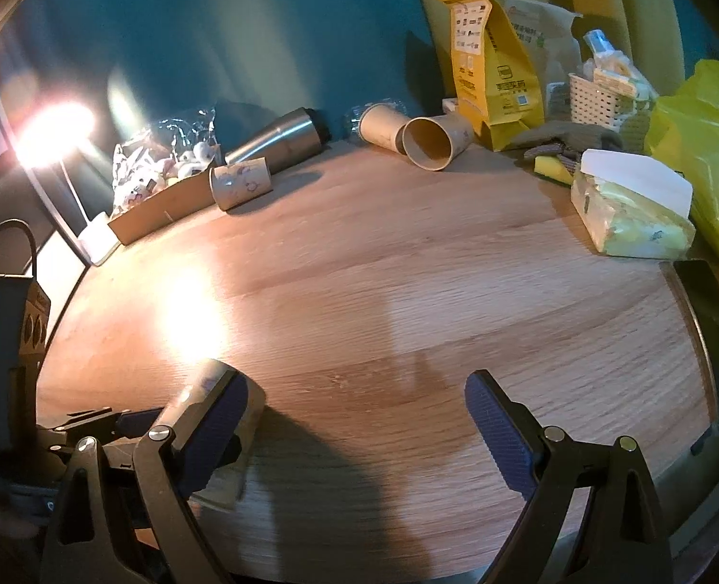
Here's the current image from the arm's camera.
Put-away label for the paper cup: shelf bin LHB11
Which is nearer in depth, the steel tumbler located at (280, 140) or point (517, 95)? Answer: Point (517, 95) is closer to the camera.
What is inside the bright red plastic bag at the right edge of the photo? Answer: The plastic bag at the right edge is yellow-green, not red, and its contents can't be made out.
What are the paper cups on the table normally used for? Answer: They are normally used for holding drinks.
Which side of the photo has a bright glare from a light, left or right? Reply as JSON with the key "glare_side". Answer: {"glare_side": "left"}
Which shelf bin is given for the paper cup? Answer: Shelf bin LHB11
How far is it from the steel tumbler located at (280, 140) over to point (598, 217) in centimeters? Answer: About 43.9 cm apart.
